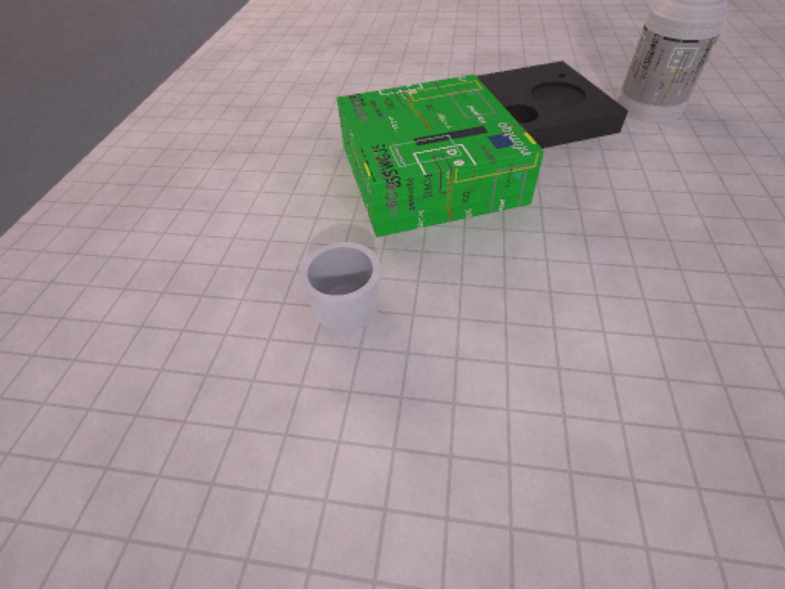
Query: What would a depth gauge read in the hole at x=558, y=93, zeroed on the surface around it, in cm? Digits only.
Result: 0.4
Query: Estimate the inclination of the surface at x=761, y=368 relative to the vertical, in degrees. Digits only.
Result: 90
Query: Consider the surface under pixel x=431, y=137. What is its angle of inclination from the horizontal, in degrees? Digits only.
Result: 0
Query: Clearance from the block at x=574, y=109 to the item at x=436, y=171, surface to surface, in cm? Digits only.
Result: 0.5
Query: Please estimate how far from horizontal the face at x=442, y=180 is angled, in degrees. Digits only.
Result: 89
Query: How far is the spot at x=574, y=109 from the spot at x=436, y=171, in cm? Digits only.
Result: 17.3
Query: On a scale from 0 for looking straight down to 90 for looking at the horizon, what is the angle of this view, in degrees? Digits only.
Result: 40
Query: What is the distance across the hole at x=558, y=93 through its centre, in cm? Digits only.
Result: 4.7
